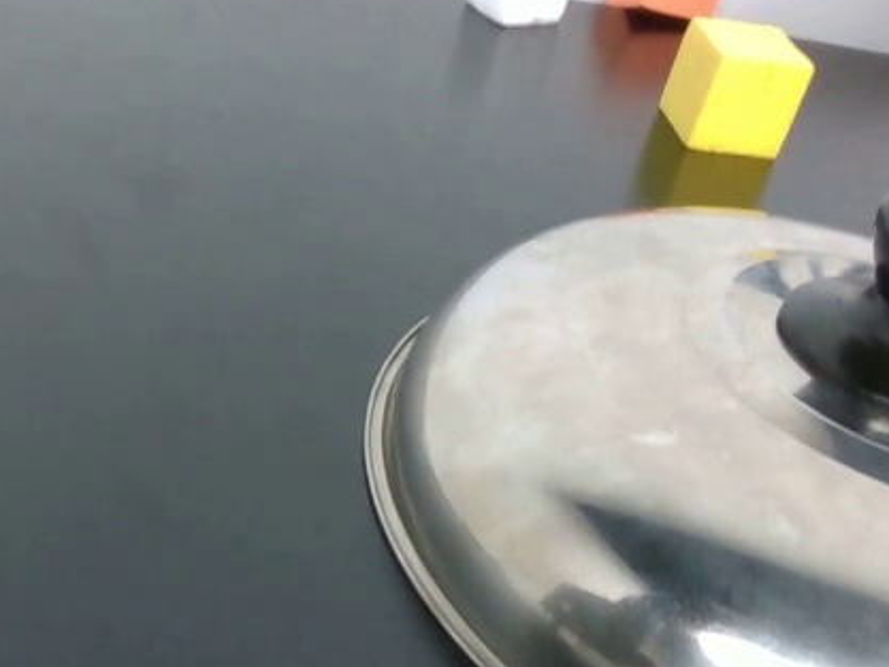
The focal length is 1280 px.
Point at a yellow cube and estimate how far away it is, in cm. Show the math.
Location: (740, 77)
Endpoints: (712, 151), (759, 25)
Size in pixels = sqrt((759 - 712)^2 + (151 - 25)^2) = 134 px
Actual size: about 5.2 cm
Depth = focal length * actual size / size in pixels = 1280 * 5.2 / 134 = 49.7 cm
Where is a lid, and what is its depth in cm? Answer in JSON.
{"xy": [655, 454], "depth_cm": 25.3}
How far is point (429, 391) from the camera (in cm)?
29.5
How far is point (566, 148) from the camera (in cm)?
47.3
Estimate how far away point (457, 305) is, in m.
0.319
